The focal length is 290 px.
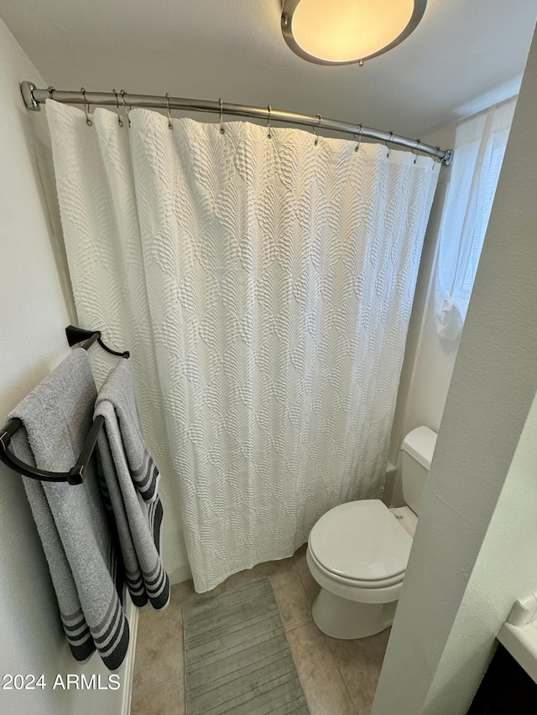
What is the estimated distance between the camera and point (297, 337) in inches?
45.0

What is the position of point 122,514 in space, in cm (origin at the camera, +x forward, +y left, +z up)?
(67, 34, -37)

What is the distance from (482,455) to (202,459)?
94 cm

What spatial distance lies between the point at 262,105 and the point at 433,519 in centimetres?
142

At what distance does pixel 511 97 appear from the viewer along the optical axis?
0.93 meters

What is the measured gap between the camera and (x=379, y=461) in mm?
1630

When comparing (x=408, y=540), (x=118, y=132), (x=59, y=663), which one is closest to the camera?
(x=59, y=663)

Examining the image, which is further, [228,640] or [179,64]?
[228,640]

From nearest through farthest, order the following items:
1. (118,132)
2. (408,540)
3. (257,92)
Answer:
(118,132), (257,92), (408,540)

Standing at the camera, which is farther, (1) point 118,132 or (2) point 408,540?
(2) point 408,540

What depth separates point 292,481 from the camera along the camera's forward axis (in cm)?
136

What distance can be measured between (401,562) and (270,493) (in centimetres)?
58

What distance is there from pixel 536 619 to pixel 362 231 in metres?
1.18

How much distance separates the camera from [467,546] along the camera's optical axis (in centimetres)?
50

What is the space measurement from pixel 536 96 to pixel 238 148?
74cm

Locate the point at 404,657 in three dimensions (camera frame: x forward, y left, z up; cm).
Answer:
(70, -33, -73)

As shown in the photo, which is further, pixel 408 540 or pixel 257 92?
pixel 408 540

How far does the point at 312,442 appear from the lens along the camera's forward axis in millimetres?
1371

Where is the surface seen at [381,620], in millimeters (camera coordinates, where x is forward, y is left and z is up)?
(1283, -504, -1176)

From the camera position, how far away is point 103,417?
608mm

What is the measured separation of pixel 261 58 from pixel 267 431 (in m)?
1.24

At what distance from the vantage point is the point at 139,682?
1123 millimetres

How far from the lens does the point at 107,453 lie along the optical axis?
0.63 metres
